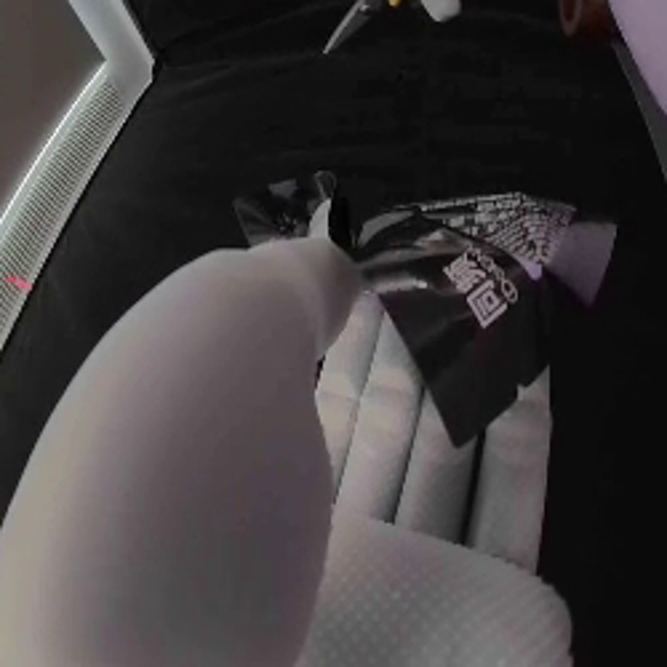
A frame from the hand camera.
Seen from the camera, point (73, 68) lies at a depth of 40.4 in.
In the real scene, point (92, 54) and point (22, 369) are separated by 42.1 in, point to point.
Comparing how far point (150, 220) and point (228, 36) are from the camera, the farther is point (228, 36).
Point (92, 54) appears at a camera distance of 43.0 in.
